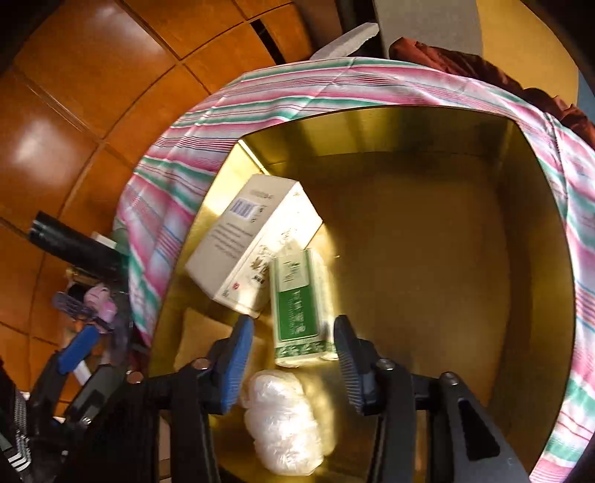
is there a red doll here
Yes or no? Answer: No.
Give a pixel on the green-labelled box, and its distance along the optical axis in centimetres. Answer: 295,304, 13.4cm
